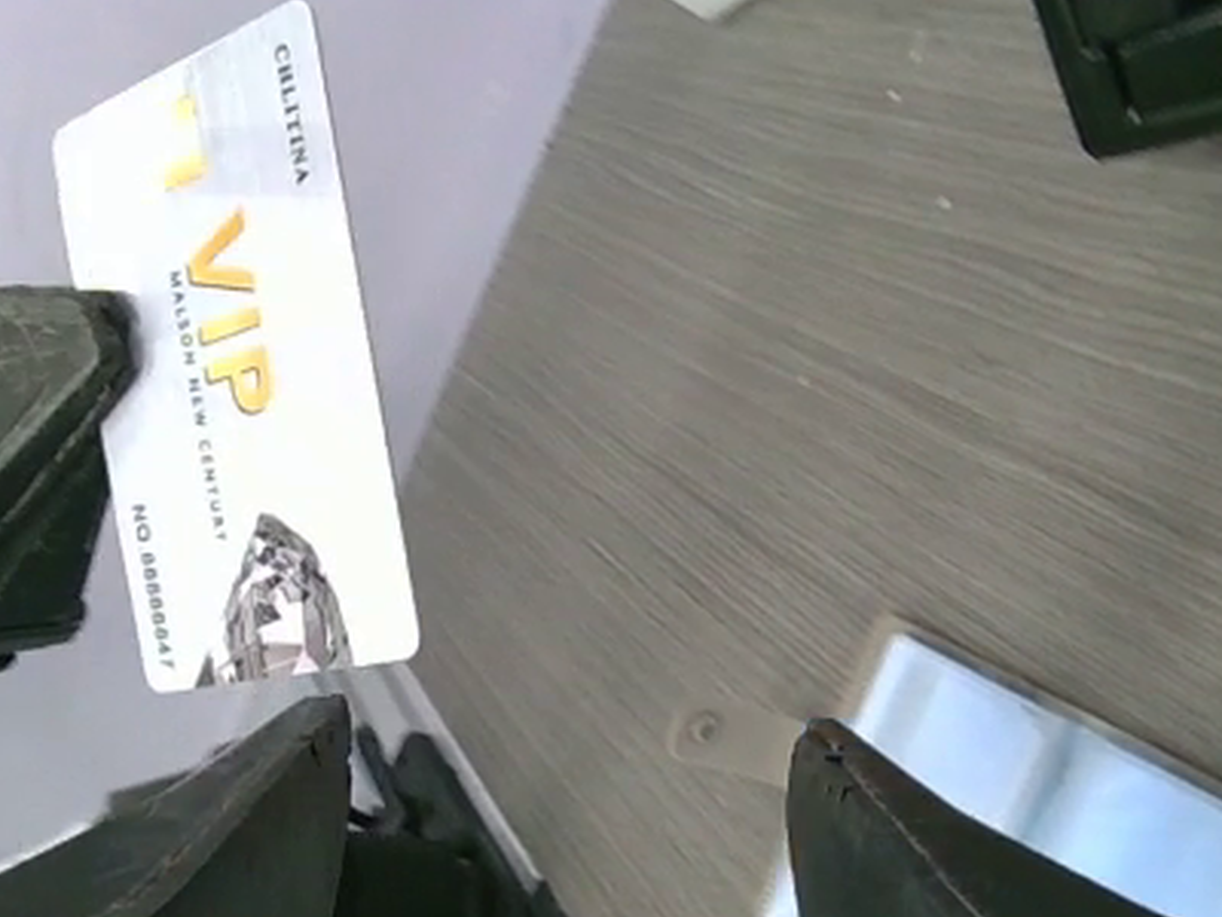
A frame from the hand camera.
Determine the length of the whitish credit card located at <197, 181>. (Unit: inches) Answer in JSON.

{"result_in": 3.2}

